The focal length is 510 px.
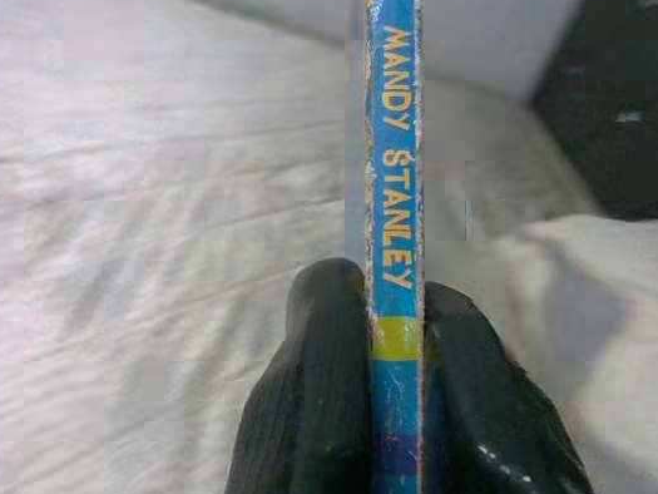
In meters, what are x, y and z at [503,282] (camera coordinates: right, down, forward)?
(0.249, 0.051, 0.715)

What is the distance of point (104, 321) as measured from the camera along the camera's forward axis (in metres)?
0.476

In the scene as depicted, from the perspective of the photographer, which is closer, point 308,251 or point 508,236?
point 308,251

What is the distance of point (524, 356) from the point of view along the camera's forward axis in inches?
23.90

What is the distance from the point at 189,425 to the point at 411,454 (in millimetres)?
396

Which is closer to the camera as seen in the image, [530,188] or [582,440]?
[582,440]

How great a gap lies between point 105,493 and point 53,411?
8.0 cm

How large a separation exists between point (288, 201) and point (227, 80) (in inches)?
13.92

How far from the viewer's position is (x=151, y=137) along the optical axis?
2.401 ft

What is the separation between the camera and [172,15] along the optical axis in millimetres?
1105

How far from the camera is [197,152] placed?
0.735 metres

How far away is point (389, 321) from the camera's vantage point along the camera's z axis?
71 mm

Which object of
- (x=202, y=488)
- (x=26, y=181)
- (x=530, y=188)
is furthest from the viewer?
(x=530, y=188)

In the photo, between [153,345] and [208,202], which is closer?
[153,345]

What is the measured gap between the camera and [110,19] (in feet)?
3.256

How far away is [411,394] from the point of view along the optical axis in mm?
68

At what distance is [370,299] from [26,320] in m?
0.473

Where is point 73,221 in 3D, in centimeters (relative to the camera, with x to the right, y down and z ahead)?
(-27.6, -2.8, 56.3)

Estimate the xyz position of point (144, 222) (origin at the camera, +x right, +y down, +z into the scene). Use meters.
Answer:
(-0.210, -0.028, 0.594)

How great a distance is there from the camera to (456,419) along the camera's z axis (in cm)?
6.0

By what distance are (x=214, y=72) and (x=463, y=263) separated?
22.73 inches

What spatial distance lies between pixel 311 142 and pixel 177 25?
448 millimetres

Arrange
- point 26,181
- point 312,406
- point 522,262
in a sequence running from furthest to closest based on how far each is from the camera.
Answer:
point 522,262 → point 26,181 → point 312,406
